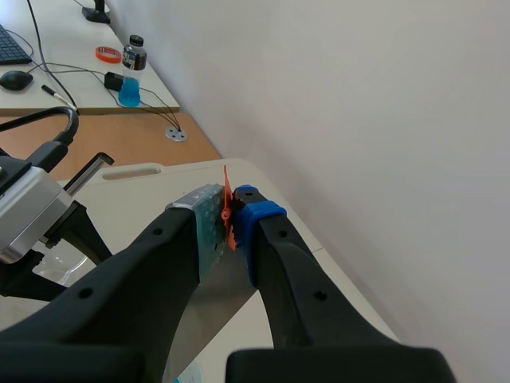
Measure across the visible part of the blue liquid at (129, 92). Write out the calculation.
Real size ≈ 9.1 cm
Edges: (129, 77), (129, 106)
Apparent size = 106 − 77 = 29 px
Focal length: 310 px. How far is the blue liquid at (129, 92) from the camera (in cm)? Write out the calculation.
Depth = focal length × real size ÷ apparent size = 310 × 9.1 ÷ 29 = 97.3 cm
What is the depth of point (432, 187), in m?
0.570
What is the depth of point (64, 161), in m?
0.784
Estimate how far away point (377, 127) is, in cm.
62.6
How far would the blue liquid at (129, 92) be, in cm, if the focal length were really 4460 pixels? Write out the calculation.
Depth = focal length × real size ÷ apparent size = 4460 × 9.1 ÷ 29 = 1399.5 cm
